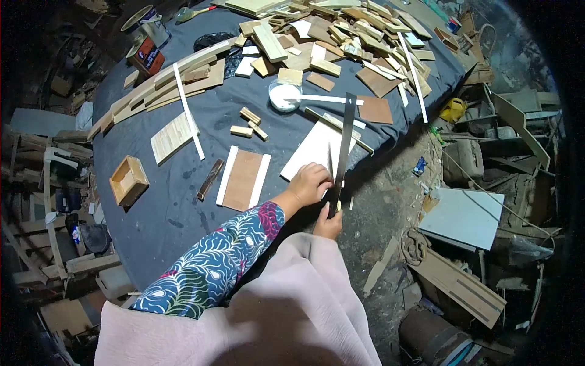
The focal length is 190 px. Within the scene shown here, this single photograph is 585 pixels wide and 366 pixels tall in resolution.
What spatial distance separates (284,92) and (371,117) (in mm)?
256

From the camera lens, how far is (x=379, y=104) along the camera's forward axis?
0.471 meters

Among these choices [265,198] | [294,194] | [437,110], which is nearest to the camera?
[294,194]

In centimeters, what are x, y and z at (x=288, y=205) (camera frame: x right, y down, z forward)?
(0.5, 4.4, 39.1)

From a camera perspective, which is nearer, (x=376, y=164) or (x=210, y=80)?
(x=210, y=80)

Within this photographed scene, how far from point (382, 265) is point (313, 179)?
3.785ft

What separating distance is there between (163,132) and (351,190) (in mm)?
1117

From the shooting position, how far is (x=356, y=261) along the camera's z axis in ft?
3.829

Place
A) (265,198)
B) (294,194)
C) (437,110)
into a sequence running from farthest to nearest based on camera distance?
(437,110)
(265,198)
(294,194)

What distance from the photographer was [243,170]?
464 mm

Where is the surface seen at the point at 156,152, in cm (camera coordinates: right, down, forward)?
(-39.7, -9.8, 47.1)

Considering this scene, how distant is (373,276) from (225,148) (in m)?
1.285

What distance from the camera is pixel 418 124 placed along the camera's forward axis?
122.3 cm

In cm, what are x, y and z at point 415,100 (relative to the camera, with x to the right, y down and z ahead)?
(45.8, -29.6, 49.2)

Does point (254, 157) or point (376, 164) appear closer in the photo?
point (254, 157)

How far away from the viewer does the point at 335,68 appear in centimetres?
48.9

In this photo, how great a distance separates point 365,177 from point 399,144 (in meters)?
0.404

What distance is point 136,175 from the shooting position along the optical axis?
42.5 centimetres

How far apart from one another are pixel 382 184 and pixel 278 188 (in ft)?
3.404

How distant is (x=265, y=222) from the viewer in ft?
1.057

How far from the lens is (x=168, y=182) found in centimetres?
46.9

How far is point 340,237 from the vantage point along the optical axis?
118.8cm

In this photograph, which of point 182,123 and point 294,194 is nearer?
point 294,194
